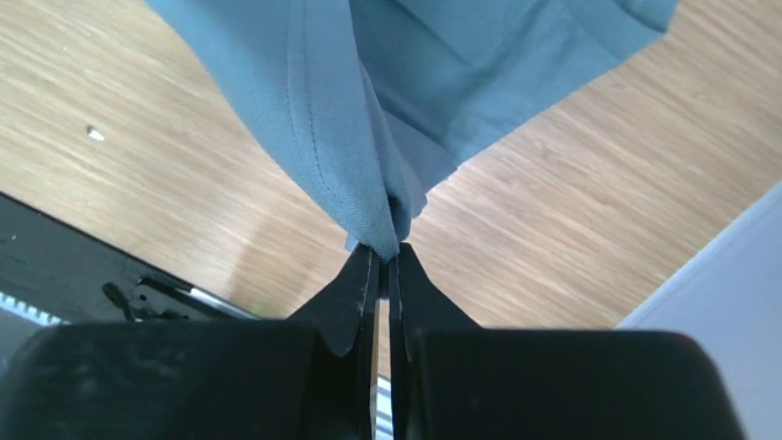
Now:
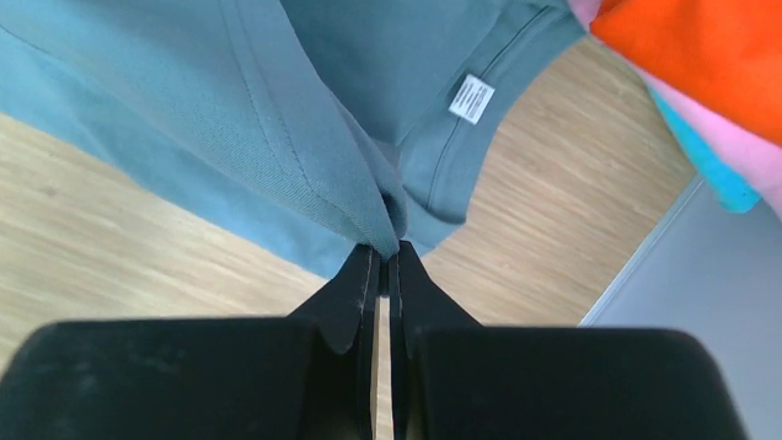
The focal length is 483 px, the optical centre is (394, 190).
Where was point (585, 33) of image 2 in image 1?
out of view
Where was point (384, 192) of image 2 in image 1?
moved
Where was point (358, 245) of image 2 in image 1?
on the gripper
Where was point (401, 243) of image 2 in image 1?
on the gripper
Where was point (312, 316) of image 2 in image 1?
on the gripper
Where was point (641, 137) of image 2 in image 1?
out of view
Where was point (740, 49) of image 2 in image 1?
out of view
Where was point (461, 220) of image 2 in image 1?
[662, 28]
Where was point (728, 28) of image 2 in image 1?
out of view
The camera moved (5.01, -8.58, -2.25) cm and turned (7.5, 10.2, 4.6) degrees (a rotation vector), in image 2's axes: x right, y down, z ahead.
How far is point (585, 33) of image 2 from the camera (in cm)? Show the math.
In image 1: out of view, so can't triangulate
Estimated depth ≈ 30.0 cm
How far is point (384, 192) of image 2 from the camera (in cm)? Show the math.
In image 1: it moved, so can't triangulate
Estimated depth ≈ 14.2 cm
